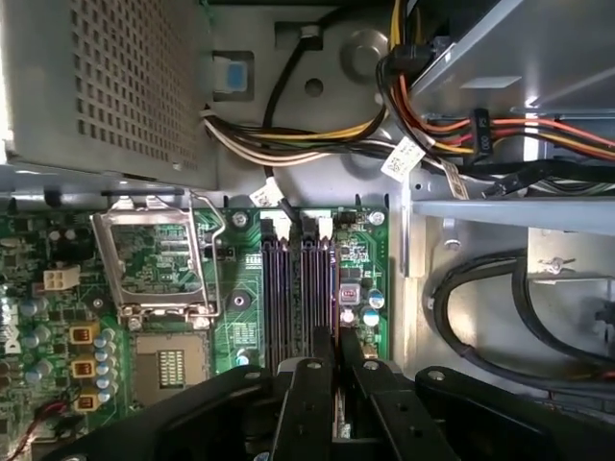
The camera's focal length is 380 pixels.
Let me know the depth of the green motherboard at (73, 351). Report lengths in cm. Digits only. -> 20.1
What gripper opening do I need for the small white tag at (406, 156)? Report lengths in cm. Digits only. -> 1.2
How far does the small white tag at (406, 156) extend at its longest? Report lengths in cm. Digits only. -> 1.8
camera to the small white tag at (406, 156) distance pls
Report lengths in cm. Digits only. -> 17.6
